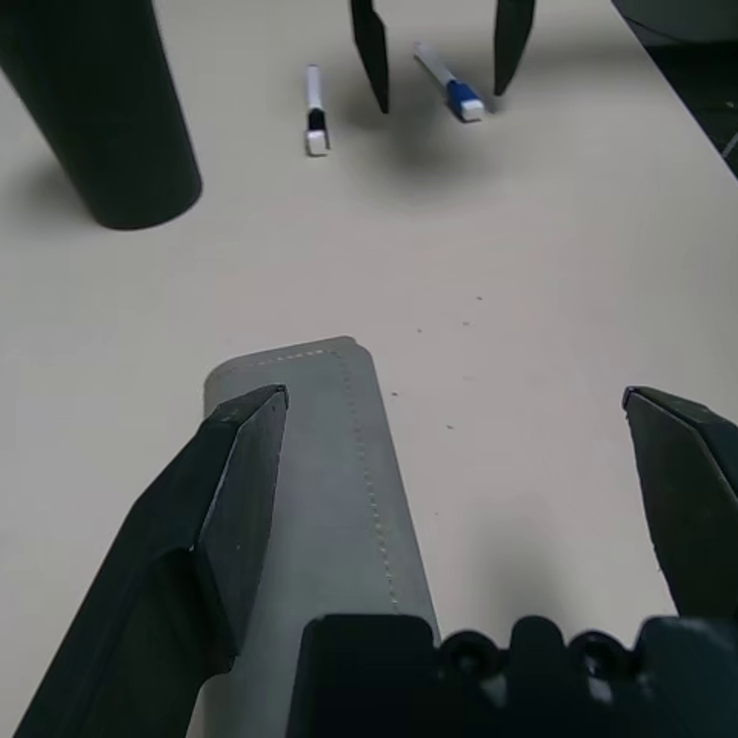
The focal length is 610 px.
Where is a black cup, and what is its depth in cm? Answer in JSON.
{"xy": [83, 62], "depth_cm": 23.8}
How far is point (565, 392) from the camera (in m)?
0.215
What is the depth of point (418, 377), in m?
0.224
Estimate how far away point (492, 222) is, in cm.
28.6
